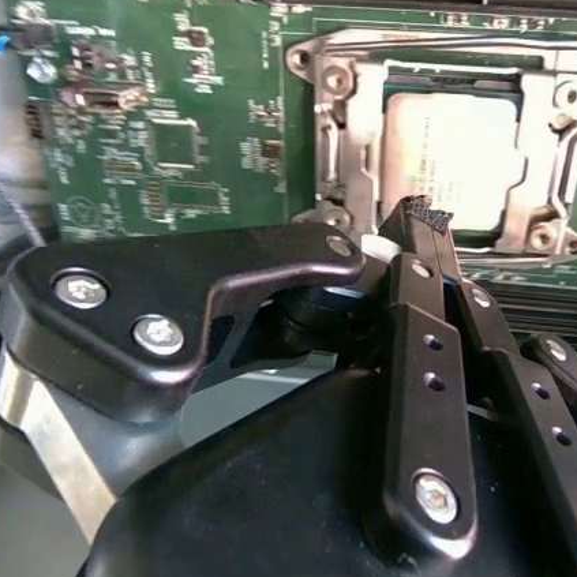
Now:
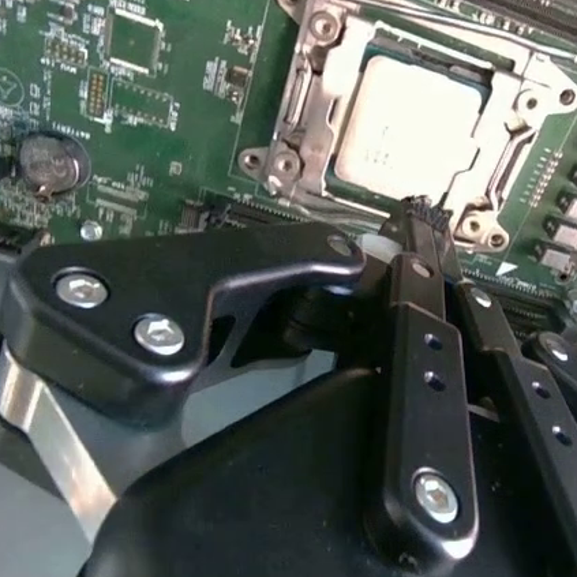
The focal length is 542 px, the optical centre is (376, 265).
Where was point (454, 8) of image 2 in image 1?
[463, 23]
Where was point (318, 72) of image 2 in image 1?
[343, 126]
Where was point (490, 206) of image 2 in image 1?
[556, 214]
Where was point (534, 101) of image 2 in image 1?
[574, 93]
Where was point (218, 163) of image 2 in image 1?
hidden
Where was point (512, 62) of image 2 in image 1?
[540, 58]
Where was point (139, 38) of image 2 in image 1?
[179, 139]
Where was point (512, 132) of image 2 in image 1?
[560, 132]
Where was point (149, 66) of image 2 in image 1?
[193, 161]
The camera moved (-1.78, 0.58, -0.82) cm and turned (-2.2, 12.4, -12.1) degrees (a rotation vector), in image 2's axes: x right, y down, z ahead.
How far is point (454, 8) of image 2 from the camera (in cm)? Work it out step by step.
Match in image 1: (463, 23)
Lens distortion: small
Corrected for the turn = (463, 23) rotated by (2.2, -12.4, 12.1) degrees = (397, 15)
Shift in x = 397 - 454 = -57 px
Pixels from centre = 397 - 376 = 21 px
Depth = (focal length * move right - pixels from centre * move ahead) / shift = (542 * (-1.78) - 21 * (-0.82)) / (-57) = (-964.76 - (-17.22)) / (-57) = -947.54 / (-57) = 16.6 cm
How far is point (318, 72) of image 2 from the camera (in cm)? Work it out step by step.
Match in image 1: (343, 126)
Lens distortion: small
Corrected for the turn = (343, 126) rotated by (2.2, -12.4, 12.1) degrees = (256, 82)
Shift in x = 256 - 318 = -62 px
Pixels from centre = 256 - 376 = -120 px
Depth = (focal length * move right - pixels from centre * move ahead) / shift = (542 * (-1.78) - (-120) * (-0.82)) / (-62) = (-964.76 - 98.4) / (-62) = -1063.16 / (-62) = 17.1 cm
